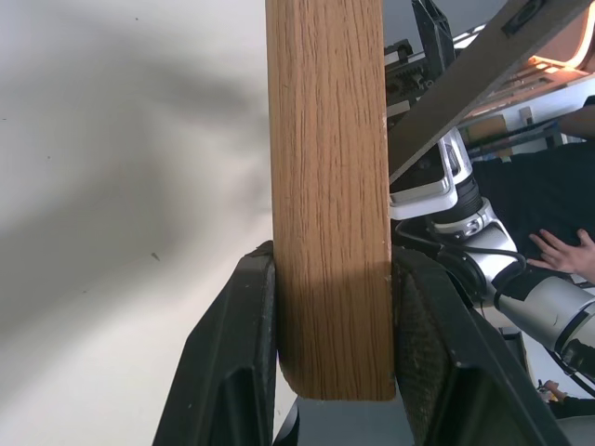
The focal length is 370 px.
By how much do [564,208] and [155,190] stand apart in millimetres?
999

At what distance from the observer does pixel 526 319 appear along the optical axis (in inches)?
12.32

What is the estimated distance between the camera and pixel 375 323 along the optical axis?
79 millimetres

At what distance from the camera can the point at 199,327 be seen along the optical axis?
0.217 feet

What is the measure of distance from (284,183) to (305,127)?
0.043 ft

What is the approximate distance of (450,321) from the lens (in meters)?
0.062

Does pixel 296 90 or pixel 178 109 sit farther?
pixel 178 109

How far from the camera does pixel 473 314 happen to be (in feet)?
0.211

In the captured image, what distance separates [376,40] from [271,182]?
41 mm

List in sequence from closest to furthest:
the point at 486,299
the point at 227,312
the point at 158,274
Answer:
the point at 227,312
the point at 158,274
the point at 486,299

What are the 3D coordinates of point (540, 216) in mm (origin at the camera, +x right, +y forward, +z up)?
(603, 902, 22)

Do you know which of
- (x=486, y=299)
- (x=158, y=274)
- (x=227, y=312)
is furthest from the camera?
(x=486, y=299)

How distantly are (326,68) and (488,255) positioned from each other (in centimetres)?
32.0

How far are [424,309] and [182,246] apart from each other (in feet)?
0.645

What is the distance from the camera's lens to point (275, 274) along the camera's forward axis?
8.3cm

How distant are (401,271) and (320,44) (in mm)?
54

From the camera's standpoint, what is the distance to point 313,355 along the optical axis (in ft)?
0.263

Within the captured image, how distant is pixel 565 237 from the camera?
34.87 inches

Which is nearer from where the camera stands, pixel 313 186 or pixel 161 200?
pixel 313 186

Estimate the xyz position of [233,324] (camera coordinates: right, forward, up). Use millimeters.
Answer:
(-11, 64, -18)

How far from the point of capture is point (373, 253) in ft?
0.260

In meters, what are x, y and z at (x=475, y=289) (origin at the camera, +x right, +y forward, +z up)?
(0.166, 0.342, -0.061)

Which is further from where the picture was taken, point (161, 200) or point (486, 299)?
point (486, 299)
